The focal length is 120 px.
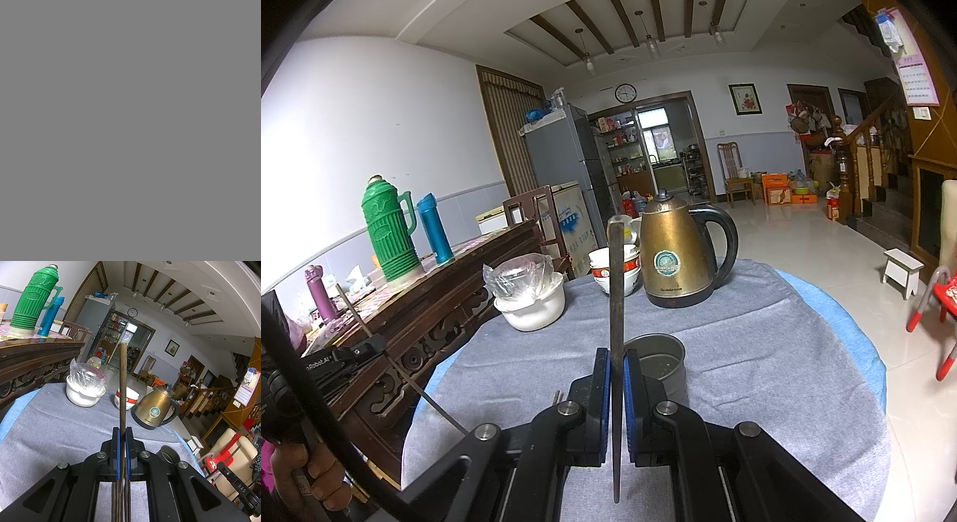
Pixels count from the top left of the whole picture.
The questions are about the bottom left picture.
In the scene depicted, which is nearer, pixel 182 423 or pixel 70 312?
pixel 70 312

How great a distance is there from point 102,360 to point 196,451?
149.13 inches

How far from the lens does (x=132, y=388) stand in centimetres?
334.7

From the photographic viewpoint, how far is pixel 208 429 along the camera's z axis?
2.42 meters

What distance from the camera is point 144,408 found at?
59.3 cm

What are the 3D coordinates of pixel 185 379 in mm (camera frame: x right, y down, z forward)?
(2355, -551, 4946)

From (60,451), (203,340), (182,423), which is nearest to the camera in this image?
(60,451)

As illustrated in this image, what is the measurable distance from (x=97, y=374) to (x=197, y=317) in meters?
3.67

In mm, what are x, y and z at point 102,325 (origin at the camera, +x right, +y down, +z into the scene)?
(-644, -1611, 2665)

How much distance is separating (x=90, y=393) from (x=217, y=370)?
642.8cm

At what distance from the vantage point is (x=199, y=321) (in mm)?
2879

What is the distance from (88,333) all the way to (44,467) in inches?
90.23

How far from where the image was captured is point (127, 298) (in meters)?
3.64

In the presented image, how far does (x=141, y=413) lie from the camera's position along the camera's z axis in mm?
597

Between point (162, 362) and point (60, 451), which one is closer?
point (60, 451)

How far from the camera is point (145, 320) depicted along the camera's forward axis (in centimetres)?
407.0

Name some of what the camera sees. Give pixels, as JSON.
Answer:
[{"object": "brown chopstick", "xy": [123, 381]}]

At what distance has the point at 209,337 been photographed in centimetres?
363.4
